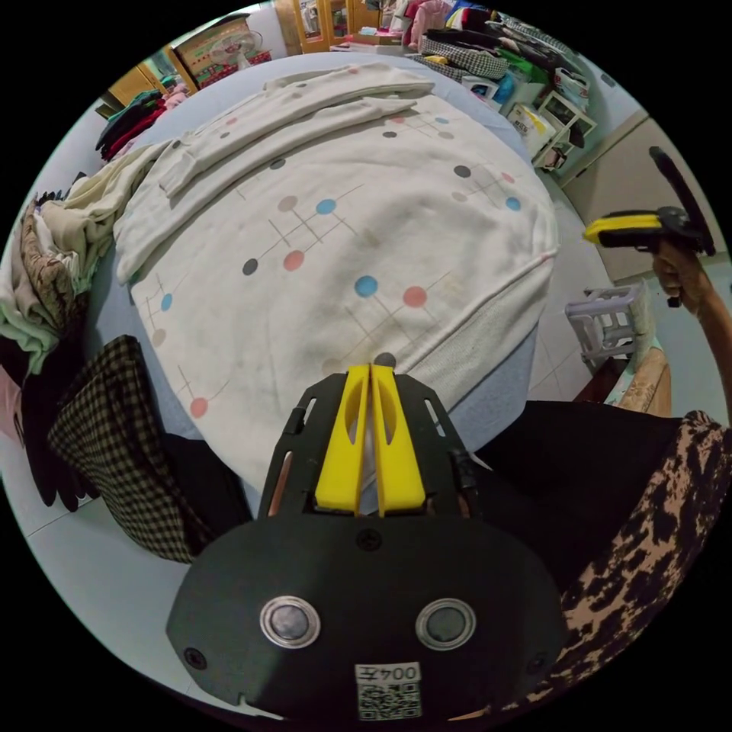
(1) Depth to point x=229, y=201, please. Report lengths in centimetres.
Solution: Around 17.7 cm.
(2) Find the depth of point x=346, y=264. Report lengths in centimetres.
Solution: Around 18.1 cm.
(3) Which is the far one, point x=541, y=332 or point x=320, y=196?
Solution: Point x=541, y=332.
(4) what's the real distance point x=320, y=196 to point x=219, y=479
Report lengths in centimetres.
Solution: Around 32.1 cm.
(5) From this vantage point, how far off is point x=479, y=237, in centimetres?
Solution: Around 17.8 cm.
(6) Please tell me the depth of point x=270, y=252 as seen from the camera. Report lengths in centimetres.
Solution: Around 18.2 cm.
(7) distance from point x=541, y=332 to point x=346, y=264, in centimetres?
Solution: Around 139.9 cm.
